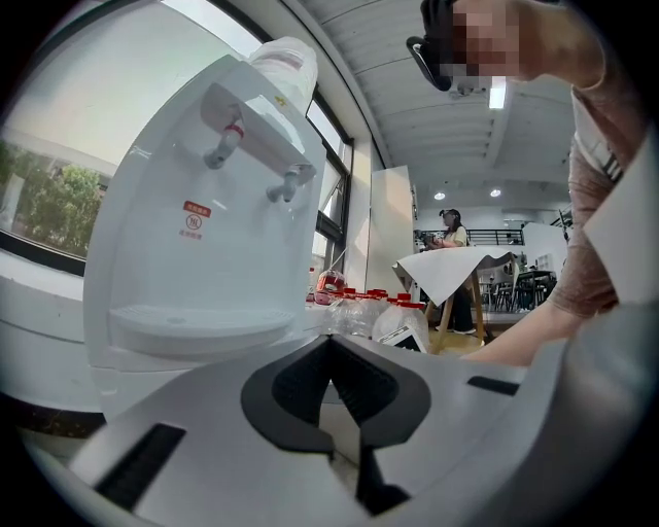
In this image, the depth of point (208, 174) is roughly 6.2 in.
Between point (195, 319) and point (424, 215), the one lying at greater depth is point (424, 215).
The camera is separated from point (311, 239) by 11.8 in.
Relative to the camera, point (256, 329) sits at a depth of 6.3 in.
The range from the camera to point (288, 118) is 8.5 in.
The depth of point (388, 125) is 70.0 in.
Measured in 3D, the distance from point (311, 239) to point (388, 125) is 102.5 in.
